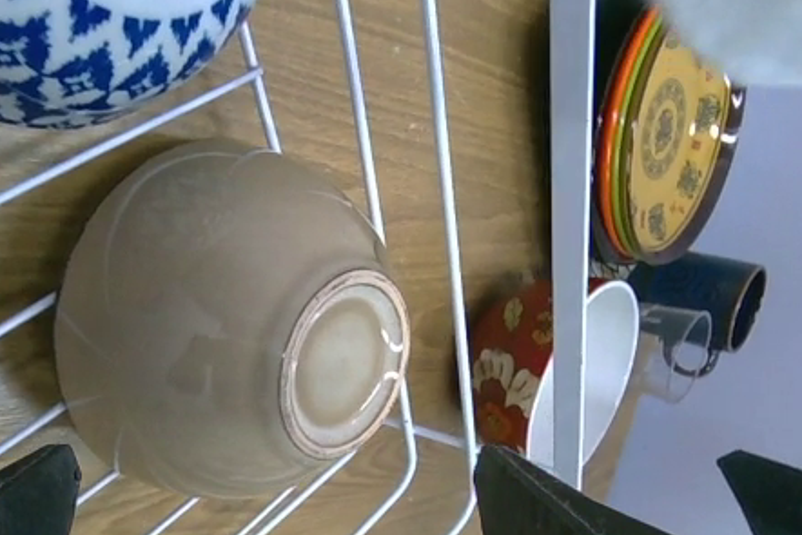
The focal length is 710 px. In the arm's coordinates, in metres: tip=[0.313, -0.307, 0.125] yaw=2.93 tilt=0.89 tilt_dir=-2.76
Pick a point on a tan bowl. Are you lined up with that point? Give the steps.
Tan bowl: pixel (229, 320)
Spot straight below the gripper: (140, 392)
Gap right in the image ≈ 0.017 m
Gap up in the image ≈ 0.019 m
Image right, in the arm's axes = (cos(yaw), sin(yaw)) = (cos(2.93), sin(2.93)) = (-0.978, 0.210)
Image up, in the arm's axes = (-sin(yaw), cos(yaw)) = (-0.210, -0.978)
Move = gap right × image right + gap up × image up = 0.017 × (-0.978, 0.210) + 0.019 × (-0.210, -0.978) = (-0.021, -0.015) m
Goal = tip + move = (0.313, -0.307) + (-0.021, -0.015) = (0.292, -0.322) m
Distance to move = √((-0.021)² + (-0.015)²) = 0.026 m
Lined up (within 0.02 m)? 0.026 ≥ 0.02, so no
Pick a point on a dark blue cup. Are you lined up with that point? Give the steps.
Dark blue cup: pixel (708, 294)
Spot straight below the gripper: (140, 392)
Gap right in the image ≈ 0.430 m
Gap up in the image ≈ -0.070 m, after correcting for the viewing angle (in raw pixels, the point is above the landing spot)
Image right, in the arm's axes = (cos(yaw), sin(yaw)) = (cos(2.93), sin(2.93)) = (-0.978, 0.210)
Image up, in the arm's axes = (-sin(yaw), cos(yaw)) = (-0.210, -0.978)
Move = gap right × image right + gap up × image up = 0.430 × (-0.978, 0.210) + (-0.070) × (-0.210, -0.978) = (-0.406, 0.159) m
Goal = tip + move = (0.313, -0.307) + (-0.406, 0.159) = (-0.093, -0.148) m
Distance to move = √((-0.406)² + 0.159²) = 0.436 m
Lined up (within 0.02 m)? 0.436 ≥ 0.02, so no
